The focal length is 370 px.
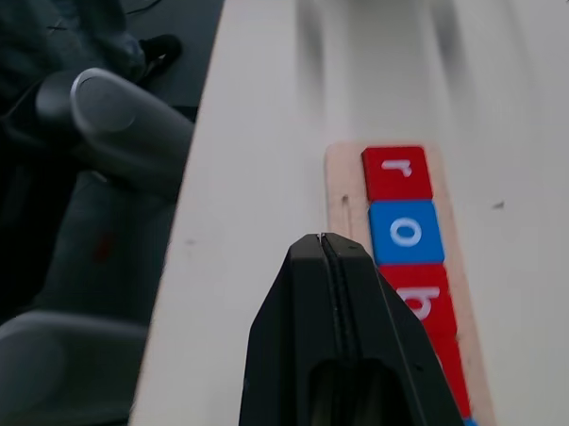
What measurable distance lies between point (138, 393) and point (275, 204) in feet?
0.349

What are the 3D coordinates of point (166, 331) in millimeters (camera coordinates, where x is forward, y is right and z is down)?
(169, -54, 54)

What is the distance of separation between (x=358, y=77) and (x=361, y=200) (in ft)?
0.272

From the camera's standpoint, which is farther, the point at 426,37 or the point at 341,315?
the point at 426,37

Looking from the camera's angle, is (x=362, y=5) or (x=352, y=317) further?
(x=362, y=5)

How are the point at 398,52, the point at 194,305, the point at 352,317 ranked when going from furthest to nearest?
the point at 398,52
the point at 194,305
the point at 352,317

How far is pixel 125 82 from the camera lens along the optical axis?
403 mm

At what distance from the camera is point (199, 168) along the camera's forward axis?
20.2 centimetres

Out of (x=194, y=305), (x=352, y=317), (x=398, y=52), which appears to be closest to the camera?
(x=352, y=317)

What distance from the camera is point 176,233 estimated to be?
18.8 centimetres

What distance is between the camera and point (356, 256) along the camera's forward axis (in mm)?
77

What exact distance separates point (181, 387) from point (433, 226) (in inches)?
5.27

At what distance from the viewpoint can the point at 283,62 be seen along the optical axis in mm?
228

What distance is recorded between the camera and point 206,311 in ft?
0.566

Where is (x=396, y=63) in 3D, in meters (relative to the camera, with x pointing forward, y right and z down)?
(0.226, 0.068, -0.091)

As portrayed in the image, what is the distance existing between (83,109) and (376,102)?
0.922 feet

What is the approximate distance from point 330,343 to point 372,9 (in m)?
0.245

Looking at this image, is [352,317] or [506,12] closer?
[352,317]

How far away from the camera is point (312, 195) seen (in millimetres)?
193

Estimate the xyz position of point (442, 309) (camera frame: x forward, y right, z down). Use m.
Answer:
(0.160, 0.068, 0.042)

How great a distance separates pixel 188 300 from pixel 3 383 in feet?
0.676

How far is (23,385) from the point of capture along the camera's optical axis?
0.914ft

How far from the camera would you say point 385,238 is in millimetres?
171
